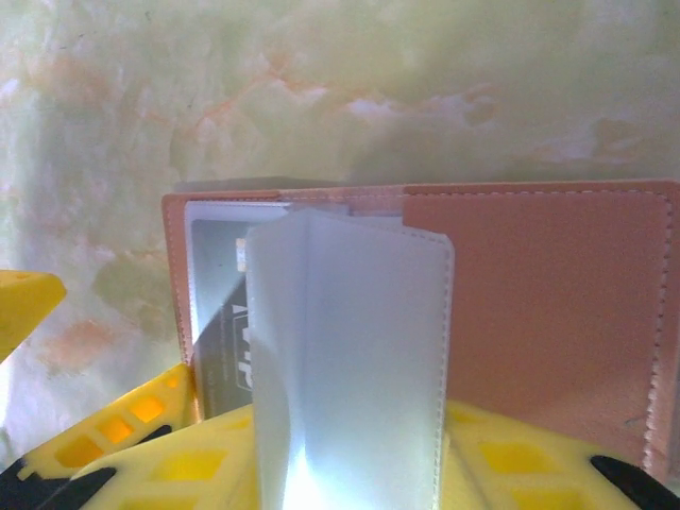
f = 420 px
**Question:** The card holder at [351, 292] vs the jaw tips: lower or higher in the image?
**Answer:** higher

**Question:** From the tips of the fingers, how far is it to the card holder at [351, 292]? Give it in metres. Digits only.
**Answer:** 0.031

